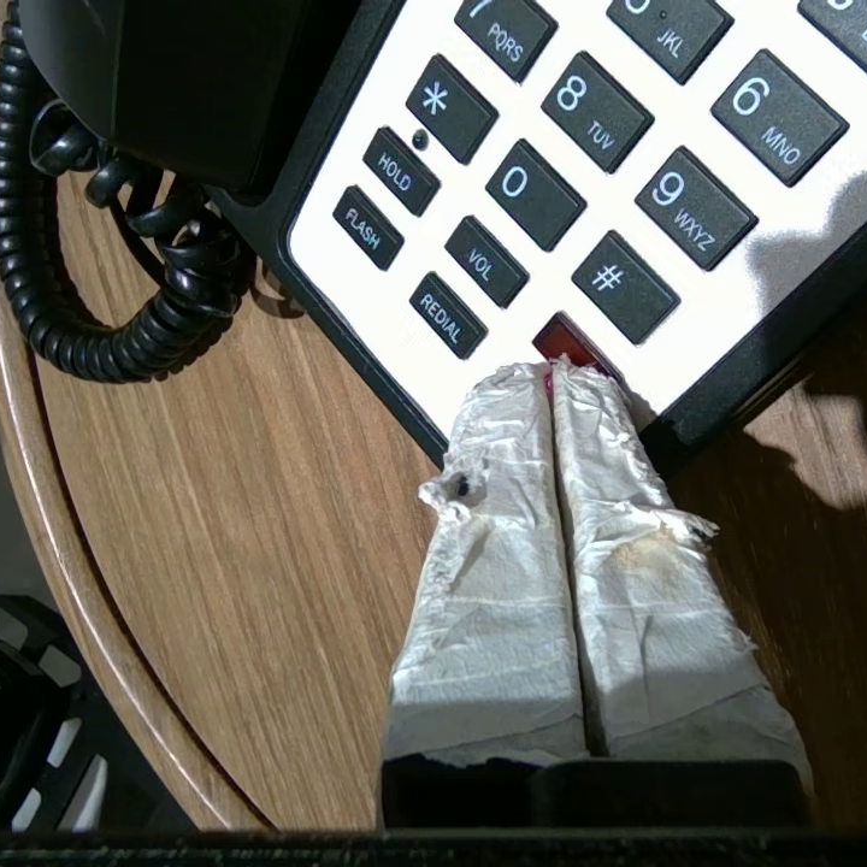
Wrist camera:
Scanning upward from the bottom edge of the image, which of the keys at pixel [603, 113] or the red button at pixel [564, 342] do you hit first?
the red button

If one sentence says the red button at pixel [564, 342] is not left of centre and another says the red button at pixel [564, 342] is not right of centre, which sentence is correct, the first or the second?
the first

